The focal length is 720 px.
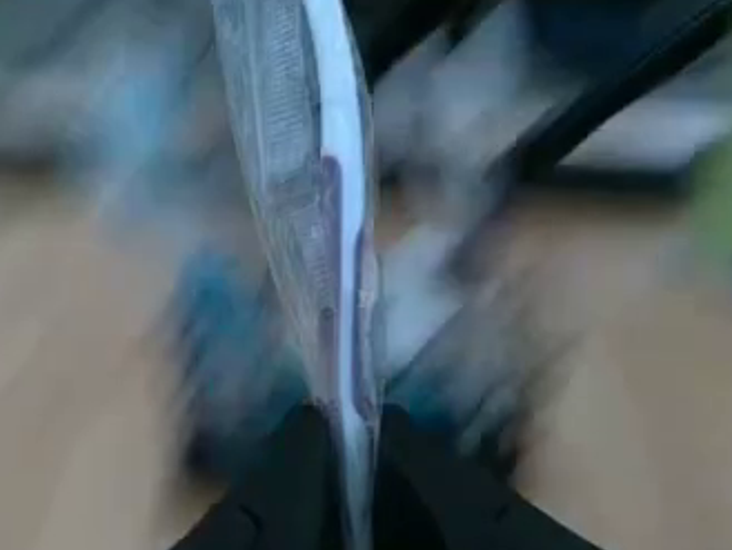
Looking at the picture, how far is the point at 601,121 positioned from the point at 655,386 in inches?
8.98

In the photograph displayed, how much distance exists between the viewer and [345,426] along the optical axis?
0.099 meters

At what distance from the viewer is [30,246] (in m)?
0.459

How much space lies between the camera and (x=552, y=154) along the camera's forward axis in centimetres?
56.7

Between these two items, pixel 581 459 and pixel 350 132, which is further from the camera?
pixel 581 459

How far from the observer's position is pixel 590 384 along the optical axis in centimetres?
39.4

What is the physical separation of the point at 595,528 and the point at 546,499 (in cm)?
2.3

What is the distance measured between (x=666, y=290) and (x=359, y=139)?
404 mm

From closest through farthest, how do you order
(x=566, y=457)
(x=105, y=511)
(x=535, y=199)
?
1. (x=105, y=511)
2. (x=566, y=457)
3. (x=535, y=199)

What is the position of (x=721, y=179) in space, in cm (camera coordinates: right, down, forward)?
(23.1, -6.2, 50.7)

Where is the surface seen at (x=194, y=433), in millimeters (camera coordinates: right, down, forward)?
(-78, 72, 320)

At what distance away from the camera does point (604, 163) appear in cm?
57.5

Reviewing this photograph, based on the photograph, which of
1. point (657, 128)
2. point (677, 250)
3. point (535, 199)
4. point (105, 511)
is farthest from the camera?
point (657, 128)

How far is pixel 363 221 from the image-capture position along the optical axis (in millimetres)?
108

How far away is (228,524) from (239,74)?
2.66 inches

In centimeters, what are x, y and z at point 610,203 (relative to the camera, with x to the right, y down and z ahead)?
(17.6, -5.1, 55.4)

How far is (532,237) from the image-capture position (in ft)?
1.673

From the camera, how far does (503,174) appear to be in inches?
22.39

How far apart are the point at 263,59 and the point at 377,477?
62mm

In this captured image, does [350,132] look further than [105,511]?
No

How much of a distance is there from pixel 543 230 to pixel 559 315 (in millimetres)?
92

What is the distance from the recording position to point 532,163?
0.570 metres

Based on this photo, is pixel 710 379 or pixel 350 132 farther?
pixel 710 379
